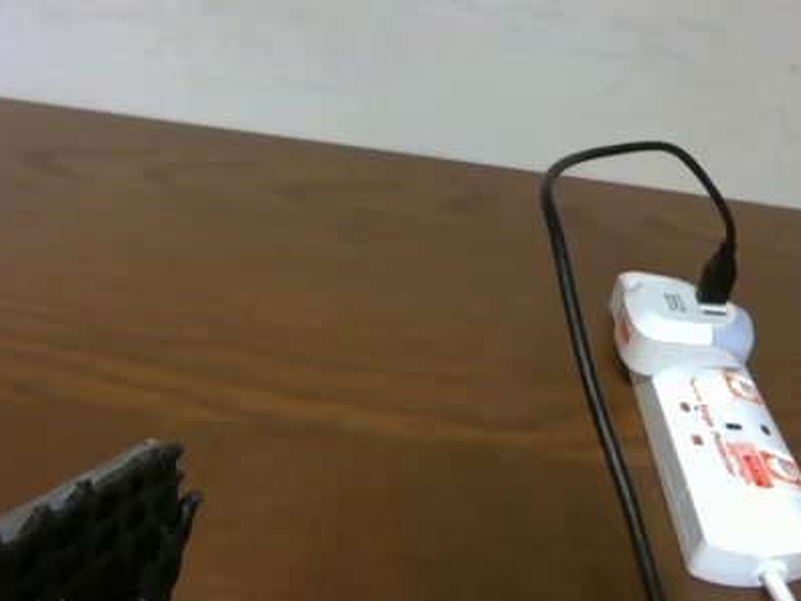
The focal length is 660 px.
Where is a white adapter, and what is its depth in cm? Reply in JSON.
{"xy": [745, 508], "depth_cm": 28.0}
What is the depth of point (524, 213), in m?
0.536
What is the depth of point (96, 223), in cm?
44.0
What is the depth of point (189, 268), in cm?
40.9
